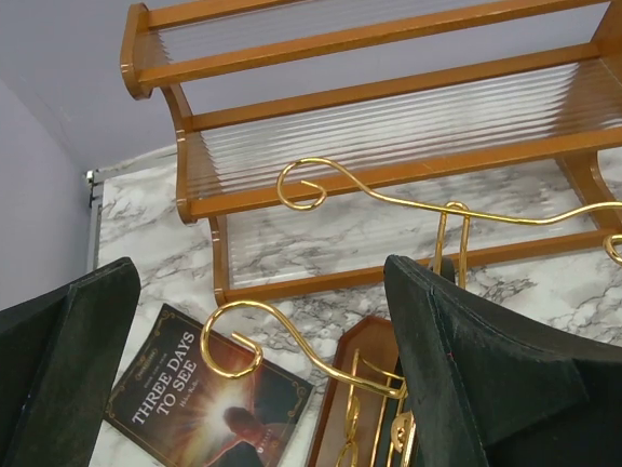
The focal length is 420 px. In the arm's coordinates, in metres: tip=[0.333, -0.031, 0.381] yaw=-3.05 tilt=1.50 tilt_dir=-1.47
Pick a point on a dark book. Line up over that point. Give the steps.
Dark book: pixel (194, 417)
Spot straight below the gripper: (322, 430)
Error right in the picture ≈ -0.139 m
Error up in the picture ≈ 0.017 m
Picture right, in the arm's axes = (cos(yaw), sin(yaw)) = (cos(-3.05), sin(-3.05)) = (-0.996, -0.091)
Picture up, in the arm's axes = (-sin(yaw), cos(yaw)) = (0.091, -0.996)
Move = error right × picture right + error up × picture up = -0.139 × (-0.996, -0.091) + 0.017 × (0.091, -0.996) = (0.140, -0.004) m
New position = tip + move = (0.333, -0.031) + (0.140, -0.004) = (0.473, -0.035) m
Length of the move = √(0.140² + (-0.004)²) = 0.140 m
Lined up to begin with (within 0.02 m)? 0.140 ≥ 0.02, so no
